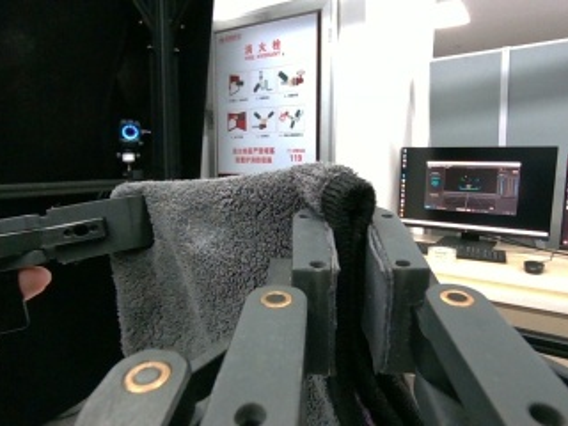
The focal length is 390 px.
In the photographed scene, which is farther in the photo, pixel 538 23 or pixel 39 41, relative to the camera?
pixel 538 23

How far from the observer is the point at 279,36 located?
150.0 centimetres

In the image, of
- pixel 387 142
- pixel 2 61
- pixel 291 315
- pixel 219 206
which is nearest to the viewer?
pixel 291 315

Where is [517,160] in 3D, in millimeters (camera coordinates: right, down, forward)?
(919, -206, 1456)

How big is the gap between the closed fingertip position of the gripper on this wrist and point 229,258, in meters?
0.05

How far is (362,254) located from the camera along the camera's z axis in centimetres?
9.5

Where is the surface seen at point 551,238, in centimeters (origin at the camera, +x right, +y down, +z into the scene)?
(102.4, 9.9, 140.8)

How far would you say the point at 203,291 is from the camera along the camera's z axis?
14.4 centimetres

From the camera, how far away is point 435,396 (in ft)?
0.22

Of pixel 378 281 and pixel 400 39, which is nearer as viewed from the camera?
pixel 378 281

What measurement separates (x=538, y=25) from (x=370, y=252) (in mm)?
3712

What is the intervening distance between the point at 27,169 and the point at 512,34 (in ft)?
11.10

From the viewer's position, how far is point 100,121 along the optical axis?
1422 mm

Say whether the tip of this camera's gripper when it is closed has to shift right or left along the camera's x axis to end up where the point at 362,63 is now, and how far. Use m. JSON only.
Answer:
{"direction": "right", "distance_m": 0.291}

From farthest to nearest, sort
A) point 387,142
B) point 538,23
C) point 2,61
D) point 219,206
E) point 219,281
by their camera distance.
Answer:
point 538,23
point 387,142
point 2,61
point 219,206
point 219,281

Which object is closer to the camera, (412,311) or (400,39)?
(412,311)

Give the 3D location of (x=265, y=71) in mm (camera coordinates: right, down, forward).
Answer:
(-72, -566, 1551)

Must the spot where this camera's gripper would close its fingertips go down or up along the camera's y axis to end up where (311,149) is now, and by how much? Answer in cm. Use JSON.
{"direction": "up", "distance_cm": 24.7}

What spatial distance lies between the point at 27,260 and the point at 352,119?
1.39 metres

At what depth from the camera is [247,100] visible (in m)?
1.61

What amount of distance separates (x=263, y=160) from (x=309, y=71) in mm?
395

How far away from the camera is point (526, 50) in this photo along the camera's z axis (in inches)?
61.53

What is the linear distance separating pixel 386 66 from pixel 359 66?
0.21 meters

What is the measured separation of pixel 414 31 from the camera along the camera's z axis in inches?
72.17

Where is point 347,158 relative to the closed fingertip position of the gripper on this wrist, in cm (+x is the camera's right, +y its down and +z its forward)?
(22.2, -21.0, 132.8)

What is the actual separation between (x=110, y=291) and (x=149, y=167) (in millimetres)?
534

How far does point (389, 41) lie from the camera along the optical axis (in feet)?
5.33
